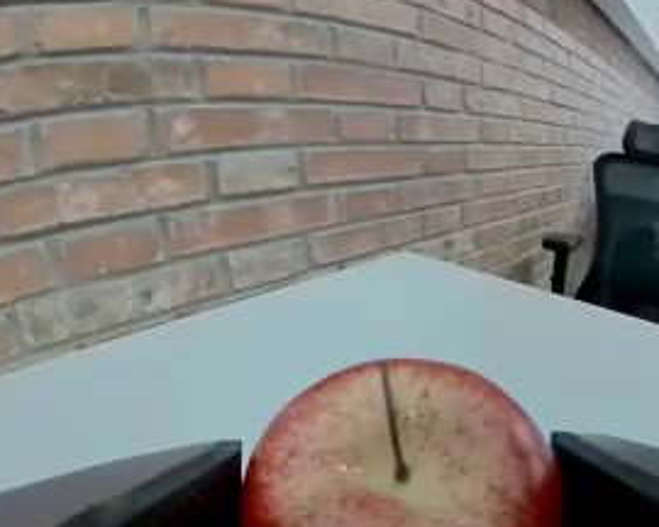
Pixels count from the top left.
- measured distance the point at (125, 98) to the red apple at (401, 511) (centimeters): 43
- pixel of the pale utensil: Not in the image.
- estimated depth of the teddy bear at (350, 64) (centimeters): Teddy bear not found.
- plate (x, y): Not in the image.
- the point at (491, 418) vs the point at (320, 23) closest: point at (491, 418)
